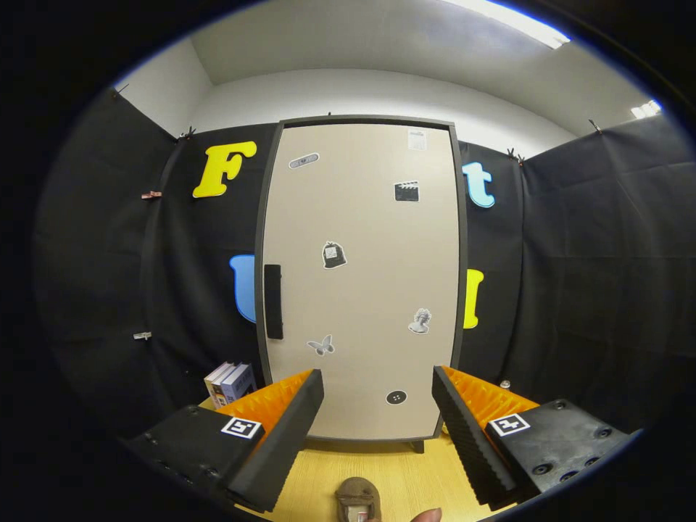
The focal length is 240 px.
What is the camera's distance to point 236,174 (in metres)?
0.89

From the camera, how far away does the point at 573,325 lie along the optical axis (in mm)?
578

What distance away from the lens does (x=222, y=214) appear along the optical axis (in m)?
0.89

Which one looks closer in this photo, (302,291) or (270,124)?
(302,291)

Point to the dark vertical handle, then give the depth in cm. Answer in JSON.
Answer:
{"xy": [272, 302], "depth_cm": 37.0}

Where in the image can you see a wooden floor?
(409, 478)

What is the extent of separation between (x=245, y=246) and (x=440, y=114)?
4.243 feet

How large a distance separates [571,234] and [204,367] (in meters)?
1.76

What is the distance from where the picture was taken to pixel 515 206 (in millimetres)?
893

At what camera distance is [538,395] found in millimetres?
632

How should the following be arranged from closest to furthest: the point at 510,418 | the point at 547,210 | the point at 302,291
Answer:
1. the point at 510,418
2. the point at 302,291
3. the point at 547,210

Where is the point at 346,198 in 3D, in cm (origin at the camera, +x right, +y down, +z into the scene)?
(-0.4, -11.6, 37.3)

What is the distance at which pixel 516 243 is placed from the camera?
0.90 metres

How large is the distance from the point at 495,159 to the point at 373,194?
962 millimetres

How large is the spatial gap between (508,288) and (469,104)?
4.321 feet

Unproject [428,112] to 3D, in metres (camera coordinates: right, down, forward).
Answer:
(0.416, -0.973, 1.038)

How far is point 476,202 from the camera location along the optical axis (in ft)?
2.88

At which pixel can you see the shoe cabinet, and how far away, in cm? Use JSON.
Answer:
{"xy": [362, 276], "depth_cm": 36.6}

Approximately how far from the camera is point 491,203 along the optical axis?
87.9 cm

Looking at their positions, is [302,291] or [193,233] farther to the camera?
[193,233]
